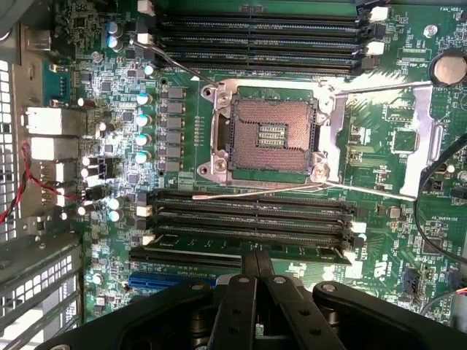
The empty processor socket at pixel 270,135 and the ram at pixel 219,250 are 86 mm apart.
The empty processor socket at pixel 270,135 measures 59 mm across.
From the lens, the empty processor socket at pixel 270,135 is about 203 mm away.
